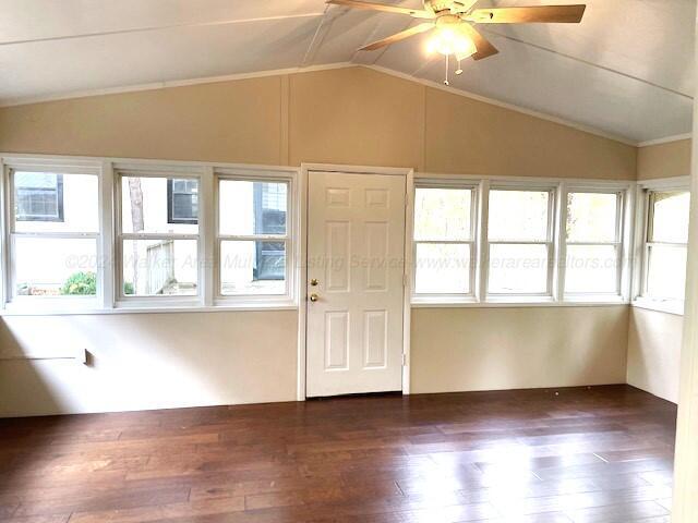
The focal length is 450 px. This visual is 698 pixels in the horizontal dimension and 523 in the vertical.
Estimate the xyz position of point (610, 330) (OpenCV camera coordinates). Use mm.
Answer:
(2548, 676, 4348)

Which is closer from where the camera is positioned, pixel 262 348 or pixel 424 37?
pixel 424 37

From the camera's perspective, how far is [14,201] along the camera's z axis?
11.0 ft

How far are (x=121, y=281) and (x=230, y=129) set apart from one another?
1.49 m

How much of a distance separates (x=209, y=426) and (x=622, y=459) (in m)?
2.80

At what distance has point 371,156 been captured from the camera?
12.5 feet

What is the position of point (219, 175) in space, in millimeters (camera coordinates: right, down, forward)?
(-1060, -702, 3654)

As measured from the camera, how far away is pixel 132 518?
2.20 m

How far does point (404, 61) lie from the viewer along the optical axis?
356 cm

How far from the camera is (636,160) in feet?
14.0

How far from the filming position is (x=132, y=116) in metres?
3.41

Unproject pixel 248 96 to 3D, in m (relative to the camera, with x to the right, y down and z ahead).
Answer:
(-0.81, -1.33, 3.58)

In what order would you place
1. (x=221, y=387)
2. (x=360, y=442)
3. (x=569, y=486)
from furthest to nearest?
(x=221, y=387), (x=360, y=442), (x=569, y=486)

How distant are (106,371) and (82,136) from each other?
5.90 feet

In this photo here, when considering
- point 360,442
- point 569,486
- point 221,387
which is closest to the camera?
point 569,486

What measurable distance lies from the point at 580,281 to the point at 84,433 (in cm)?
445

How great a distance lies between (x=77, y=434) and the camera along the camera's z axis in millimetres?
3107

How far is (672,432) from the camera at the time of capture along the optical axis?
10.7ft

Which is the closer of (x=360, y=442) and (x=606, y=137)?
(x=360, y=442)

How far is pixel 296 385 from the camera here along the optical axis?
150 inches

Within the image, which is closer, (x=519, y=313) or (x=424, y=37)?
(x=424, y=37)

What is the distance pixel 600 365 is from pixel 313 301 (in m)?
2.88

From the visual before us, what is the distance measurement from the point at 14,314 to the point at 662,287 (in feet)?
18.0
